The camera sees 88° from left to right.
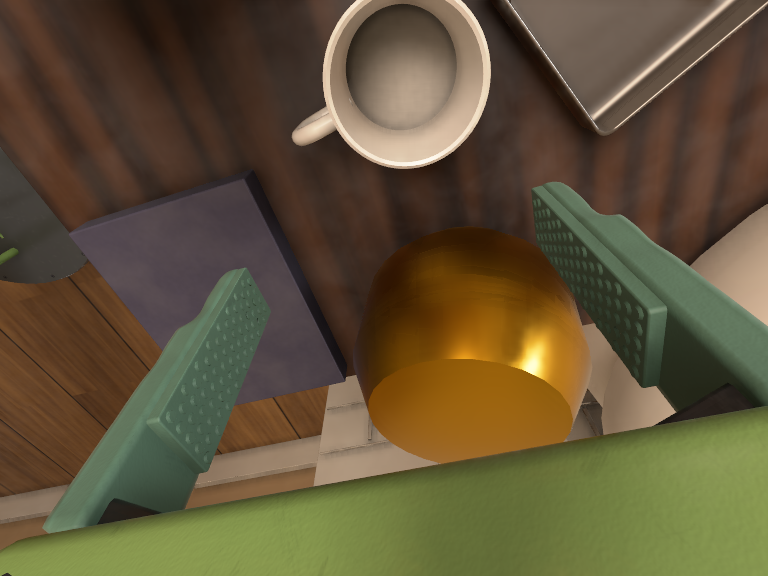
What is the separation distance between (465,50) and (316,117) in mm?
110

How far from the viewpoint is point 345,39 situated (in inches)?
9.58

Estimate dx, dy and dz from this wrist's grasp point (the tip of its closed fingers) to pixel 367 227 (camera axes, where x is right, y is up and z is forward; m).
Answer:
(-0.017, 0.044, 0.222)

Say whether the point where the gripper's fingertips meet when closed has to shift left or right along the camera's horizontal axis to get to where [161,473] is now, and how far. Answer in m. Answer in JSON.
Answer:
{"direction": "left", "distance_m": 0.053}

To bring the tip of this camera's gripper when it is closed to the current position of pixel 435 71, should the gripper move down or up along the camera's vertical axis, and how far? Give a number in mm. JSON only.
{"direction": "up", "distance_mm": 148}

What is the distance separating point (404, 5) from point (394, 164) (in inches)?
4.72

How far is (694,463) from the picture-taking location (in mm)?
39

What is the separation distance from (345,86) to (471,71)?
0.301 feet

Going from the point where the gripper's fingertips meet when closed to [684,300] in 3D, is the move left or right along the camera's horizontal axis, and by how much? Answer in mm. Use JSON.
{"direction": "right", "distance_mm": 53}

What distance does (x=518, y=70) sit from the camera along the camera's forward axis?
298 millimetres

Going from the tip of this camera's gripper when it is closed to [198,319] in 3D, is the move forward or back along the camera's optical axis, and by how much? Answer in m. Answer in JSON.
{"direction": "back", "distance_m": 0.024}

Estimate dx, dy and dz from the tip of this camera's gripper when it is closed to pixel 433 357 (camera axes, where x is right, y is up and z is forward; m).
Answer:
(0.028, -0.054, 0.095)

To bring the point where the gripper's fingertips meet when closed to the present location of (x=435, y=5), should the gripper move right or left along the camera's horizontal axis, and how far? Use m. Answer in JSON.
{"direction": "right", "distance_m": 0.029}

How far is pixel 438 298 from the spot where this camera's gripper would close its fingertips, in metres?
0.12

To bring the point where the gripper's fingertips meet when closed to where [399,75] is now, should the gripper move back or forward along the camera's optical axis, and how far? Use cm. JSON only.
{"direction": "forward", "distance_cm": 14.9}

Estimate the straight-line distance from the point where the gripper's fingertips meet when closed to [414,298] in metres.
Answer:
0.12

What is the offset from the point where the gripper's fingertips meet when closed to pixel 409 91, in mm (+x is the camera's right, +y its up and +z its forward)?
(17, 137, 154)

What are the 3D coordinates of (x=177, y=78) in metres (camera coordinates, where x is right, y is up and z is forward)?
(-0.157, 0.159, 0.301)

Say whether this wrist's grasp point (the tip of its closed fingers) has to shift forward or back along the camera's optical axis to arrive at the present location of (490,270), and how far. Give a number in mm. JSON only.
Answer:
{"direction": "forward", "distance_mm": 119}

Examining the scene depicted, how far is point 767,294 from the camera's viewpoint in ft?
1.01
